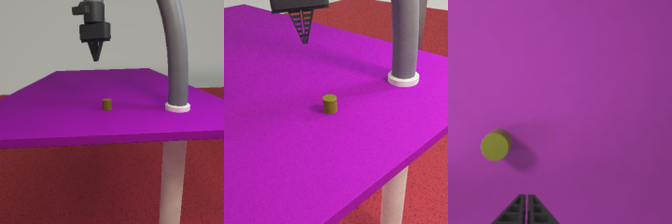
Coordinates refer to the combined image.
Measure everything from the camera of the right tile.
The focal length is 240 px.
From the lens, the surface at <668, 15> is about 34.1 cm away.
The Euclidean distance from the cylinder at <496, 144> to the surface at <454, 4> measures 20.0 cm.
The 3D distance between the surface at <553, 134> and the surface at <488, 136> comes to 9.2 cm.
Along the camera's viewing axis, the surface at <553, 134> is 33.6 cm out.
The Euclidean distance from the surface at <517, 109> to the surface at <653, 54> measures 20.3 cm.
